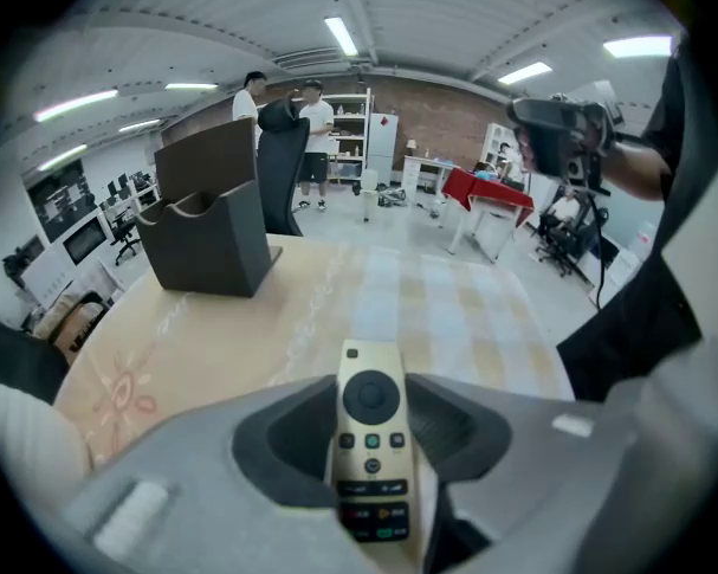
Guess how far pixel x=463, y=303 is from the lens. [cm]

Roughly 18.1 cm.

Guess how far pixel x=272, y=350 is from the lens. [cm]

Roughly 13.5 cm.

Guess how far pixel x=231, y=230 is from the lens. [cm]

Roughly 13.3 cm.

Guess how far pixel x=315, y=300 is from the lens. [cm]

Roughly 17.7 cm.

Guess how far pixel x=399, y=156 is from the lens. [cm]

Roughly 356.7 cm.

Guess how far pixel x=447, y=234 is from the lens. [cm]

Roughly 212.9 cm.

